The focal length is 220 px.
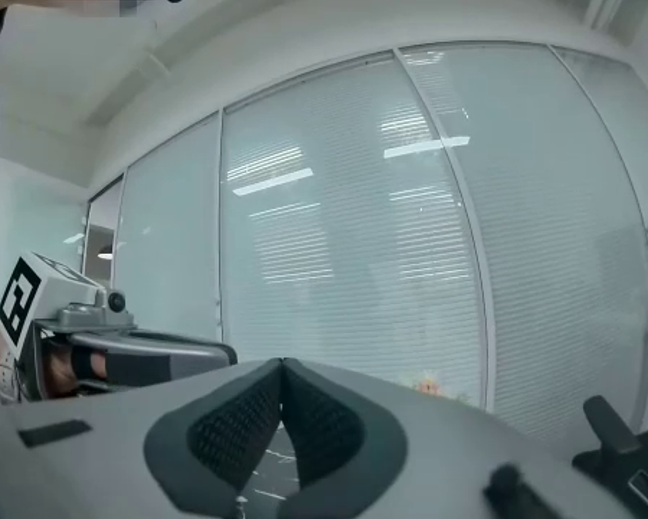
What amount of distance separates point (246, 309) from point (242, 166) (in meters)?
0.743

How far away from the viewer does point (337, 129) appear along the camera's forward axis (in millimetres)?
952

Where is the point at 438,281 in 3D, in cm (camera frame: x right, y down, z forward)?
(42.5, 8.3, 78.7)

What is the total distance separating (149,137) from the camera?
1.311 meters

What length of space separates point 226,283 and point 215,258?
0.478 feet

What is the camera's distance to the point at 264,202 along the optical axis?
0.985 meters

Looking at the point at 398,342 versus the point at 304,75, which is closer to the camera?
the point at 398,342

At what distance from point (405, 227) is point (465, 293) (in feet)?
1.089

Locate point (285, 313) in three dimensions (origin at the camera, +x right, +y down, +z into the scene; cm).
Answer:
(-15.7, 23.0, 89.7)

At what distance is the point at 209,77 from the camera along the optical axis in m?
1.244

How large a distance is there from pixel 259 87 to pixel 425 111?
953 mm

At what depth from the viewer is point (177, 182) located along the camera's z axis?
3.745 feet

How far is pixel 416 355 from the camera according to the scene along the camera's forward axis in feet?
2.529

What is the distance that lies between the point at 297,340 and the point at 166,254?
3.084ft

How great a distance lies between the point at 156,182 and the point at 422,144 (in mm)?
1647

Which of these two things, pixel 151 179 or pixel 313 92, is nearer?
pixel 313 92

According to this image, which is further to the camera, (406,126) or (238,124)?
(238,124)

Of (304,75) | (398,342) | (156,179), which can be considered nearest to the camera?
(398,342)

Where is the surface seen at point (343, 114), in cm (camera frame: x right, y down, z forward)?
(11.8, -70.3, 95.6)

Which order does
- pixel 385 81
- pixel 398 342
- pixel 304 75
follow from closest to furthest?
pixel 398 342 → pixel 385 81 → pixel 304 75

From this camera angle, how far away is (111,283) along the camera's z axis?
3.925 ft

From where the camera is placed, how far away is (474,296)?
0.749 metres

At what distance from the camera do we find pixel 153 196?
1.186 metres
